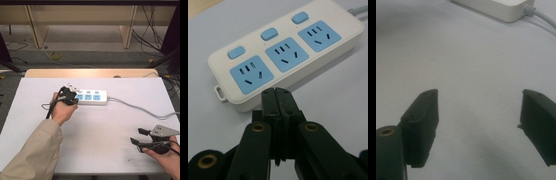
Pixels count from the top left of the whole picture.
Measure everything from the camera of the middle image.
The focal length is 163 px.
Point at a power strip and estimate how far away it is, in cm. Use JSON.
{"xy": [286, 56], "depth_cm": 16.5}
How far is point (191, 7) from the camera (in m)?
0.30
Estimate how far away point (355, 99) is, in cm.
17.3
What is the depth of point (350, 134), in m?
0.16
